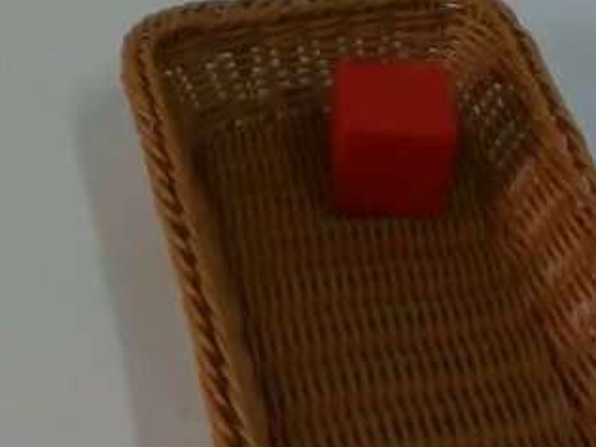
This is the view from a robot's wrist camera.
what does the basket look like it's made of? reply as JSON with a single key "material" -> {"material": "wicker"}
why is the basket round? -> It isn't round; it looks roughly rectangular.
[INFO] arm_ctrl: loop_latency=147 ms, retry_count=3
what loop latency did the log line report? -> 147 ms
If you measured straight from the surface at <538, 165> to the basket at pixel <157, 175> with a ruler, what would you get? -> 6.6 in
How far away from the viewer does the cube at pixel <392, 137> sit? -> 19.3 in
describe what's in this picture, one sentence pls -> A red block sits inside a brown woven basket on a pale surface.
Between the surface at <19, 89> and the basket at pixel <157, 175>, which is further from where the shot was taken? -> the surface at <19, 89>
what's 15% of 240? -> 15% of 240 is 36.
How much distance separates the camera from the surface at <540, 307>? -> 19.7 in
